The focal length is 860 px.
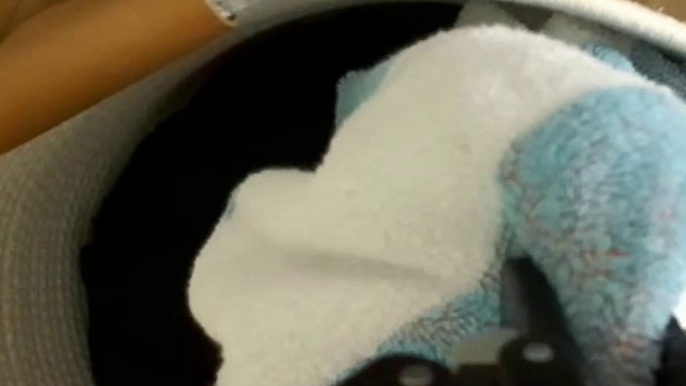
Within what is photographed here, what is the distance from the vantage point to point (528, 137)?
6.42 inches

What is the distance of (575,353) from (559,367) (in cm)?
1.0

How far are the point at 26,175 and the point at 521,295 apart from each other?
0.980 ft

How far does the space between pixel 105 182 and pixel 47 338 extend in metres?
0.088

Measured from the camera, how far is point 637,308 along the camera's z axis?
139mm

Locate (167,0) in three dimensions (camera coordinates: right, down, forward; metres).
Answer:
(-0.053, -0.059, 0.276)

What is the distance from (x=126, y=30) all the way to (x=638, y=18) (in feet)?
0.529

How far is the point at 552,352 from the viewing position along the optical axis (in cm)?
12.8

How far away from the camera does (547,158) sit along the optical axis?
6.22 inches

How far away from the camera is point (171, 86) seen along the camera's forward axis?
461 millimetres

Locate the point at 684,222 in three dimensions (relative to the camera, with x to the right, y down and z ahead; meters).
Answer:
(0.060, 0.005, 0.146)

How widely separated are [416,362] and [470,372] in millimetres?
11

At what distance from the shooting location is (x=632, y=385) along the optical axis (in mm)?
134

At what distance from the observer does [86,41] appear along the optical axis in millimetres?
284

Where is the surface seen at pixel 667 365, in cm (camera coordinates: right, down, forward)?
(5.1, 2.7, 13.1)

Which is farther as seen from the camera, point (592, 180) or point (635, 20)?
point (635, 20)

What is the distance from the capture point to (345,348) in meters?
0.164

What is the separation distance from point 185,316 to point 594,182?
1.206 ft

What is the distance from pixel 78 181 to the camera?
454 millimetres
